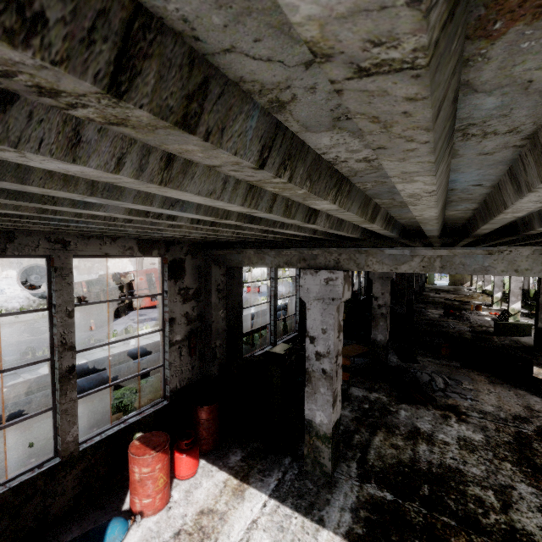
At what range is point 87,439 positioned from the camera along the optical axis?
4.61 metres

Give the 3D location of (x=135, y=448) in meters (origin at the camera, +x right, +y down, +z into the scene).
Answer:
(-2.22, 2.92, 4.46)

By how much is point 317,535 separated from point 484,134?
17.8ft

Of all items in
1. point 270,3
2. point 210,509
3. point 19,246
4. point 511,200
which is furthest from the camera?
point 210,509

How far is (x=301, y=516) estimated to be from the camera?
4.38 meters

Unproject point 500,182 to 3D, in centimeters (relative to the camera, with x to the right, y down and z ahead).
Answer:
(140, -54, 165)

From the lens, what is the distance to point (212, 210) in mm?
2199

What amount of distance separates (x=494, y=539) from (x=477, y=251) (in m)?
4.30

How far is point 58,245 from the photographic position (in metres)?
4.05

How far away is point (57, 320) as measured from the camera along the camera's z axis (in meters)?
4.08

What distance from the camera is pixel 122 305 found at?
60.4ft

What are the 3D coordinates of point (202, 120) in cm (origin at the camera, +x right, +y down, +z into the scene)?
(-18, -39, 70)

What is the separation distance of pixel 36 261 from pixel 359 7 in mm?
27432

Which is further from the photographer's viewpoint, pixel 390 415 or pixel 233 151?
pixel 390 415

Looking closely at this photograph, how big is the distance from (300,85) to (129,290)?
2251cm

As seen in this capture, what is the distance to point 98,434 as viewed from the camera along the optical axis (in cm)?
476

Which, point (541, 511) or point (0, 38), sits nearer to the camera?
point (0, 38)

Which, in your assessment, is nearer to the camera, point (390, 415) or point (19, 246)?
point (19, 246)

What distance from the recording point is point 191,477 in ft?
16.8

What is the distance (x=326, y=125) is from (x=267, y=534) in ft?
17.9

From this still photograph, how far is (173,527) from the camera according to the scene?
4184 millimetres

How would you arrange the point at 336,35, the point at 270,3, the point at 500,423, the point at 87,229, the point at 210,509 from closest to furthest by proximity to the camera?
the point at 336,35 → the point at 270,3 → the point at 87,229 → the point at 210,509 → the point at 500,423

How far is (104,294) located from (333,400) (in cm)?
1675
